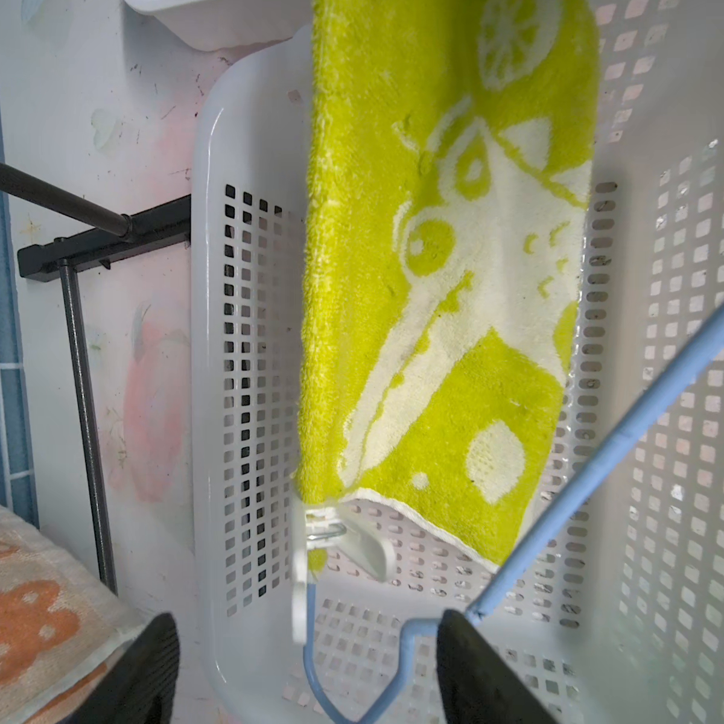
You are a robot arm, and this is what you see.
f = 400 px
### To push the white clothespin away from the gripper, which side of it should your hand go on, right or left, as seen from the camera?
left

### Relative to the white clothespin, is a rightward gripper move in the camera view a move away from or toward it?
toward

